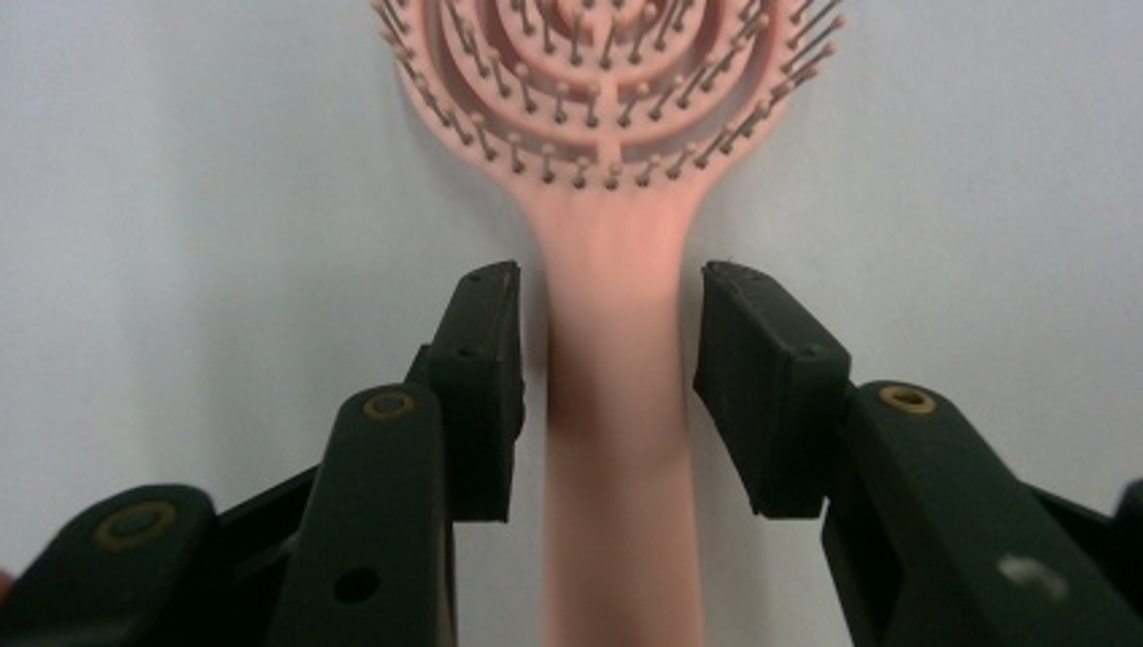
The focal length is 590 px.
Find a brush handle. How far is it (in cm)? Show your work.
Location: (621, 545)
Edges: (548, 428), (685, 426)
Span in pixels = √((685 - 548)² + (428 - 426)²) = 137 px
Physical span ≈ 2.2 cm
Depth = focal length × physical span / span in pixels = 590 × 2.2 / 137 = 9.5 cm
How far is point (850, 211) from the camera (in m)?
0.11
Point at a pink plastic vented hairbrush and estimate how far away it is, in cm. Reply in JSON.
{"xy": [605, 101], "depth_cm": 8.7}
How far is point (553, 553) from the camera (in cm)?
9.4
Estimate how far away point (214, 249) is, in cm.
11.1
